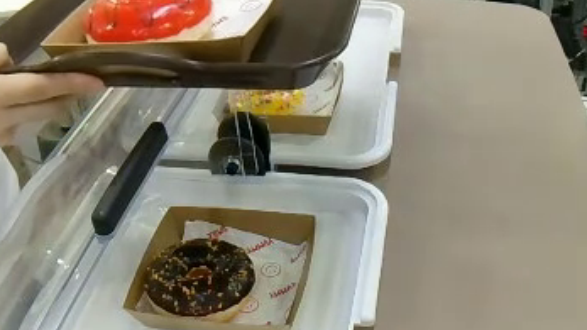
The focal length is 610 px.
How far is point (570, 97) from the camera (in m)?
0.765
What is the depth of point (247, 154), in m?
0.584
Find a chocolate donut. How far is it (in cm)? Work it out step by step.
Pixel: (202, 278)
Edge pixels: (146, 273), (253, 284)
Size in pixels = sqrt((253 - 146)^2 + (284 - 273)^2) = 108 px
True size: about 9.4 cm
Distance = focal length * true size / size in pixels = 610 * 9.4 / 108 = 53.1 cm
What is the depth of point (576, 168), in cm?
65.2
